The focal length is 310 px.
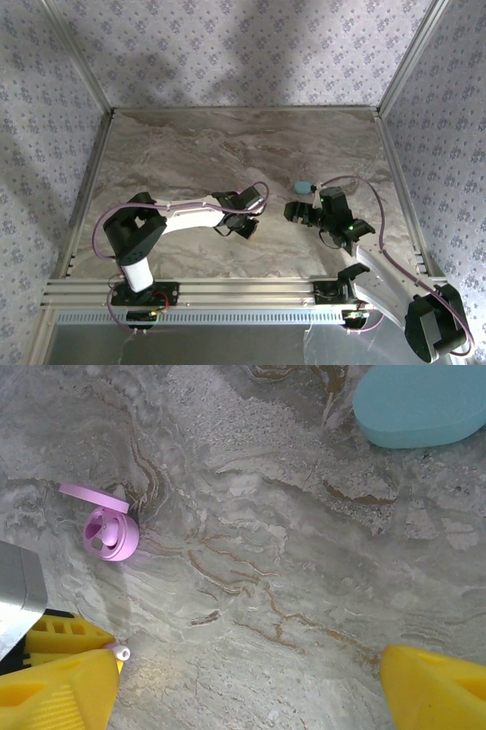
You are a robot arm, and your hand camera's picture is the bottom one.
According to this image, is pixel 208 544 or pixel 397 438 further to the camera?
pixel 208 544

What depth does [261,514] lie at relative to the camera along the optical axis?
0.195 metres

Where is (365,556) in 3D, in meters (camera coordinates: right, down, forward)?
(0.063, 0.004, 0.158)

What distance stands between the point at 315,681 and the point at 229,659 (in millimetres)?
54

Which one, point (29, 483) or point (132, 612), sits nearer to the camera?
point (132, 612)

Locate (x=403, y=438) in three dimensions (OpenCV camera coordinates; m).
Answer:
(0.076, -0.051, 0.143)

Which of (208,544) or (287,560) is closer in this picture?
(287,560)

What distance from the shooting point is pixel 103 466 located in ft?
0.983

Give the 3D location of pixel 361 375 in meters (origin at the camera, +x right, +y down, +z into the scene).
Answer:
(0.069, -0.100, 0.177)

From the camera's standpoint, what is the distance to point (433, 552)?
14.2 cm

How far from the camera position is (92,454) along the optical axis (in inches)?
12.39

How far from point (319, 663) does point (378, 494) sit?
3.68 inches

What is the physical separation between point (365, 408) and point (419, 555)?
0.075m

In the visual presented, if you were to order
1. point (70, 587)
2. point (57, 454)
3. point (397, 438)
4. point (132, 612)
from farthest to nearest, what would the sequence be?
point (57, 454), point (70, 587), point (132, 612), point (397, 438)

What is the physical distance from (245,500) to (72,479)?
22.3 cm

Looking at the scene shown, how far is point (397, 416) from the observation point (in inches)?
5.41

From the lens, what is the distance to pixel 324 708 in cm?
15.4

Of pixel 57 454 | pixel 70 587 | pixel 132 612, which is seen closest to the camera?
pixel 132 612

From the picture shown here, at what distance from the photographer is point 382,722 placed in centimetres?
14.0

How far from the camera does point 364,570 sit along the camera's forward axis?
15.7 cm

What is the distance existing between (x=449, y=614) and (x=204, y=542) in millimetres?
147

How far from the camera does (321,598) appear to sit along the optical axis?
16.6 cm

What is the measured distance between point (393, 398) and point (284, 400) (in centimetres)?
8.1
